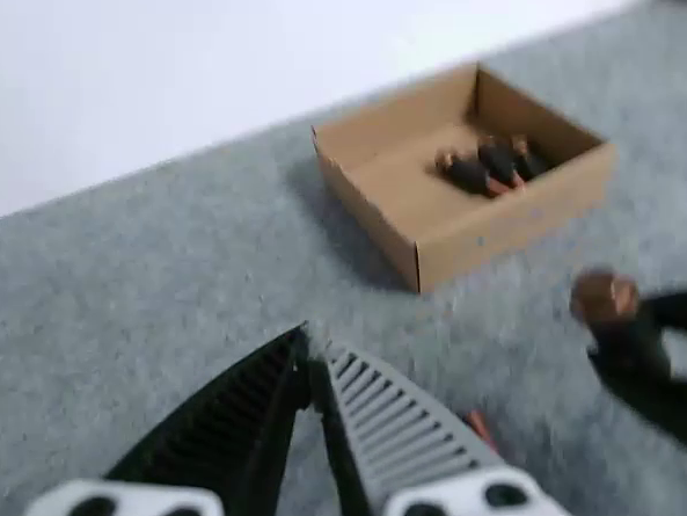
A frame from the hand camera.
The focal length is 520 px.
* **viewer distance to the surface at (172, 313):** 0.366 m
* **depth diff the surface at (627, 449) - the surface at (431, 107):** -0.183 m
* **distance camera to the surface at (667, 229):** 0.341 m
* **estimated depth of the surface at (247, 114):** 0.497 m
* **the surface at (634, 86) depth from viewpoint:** 0.452 m
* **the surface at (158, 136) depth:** 0.482 m
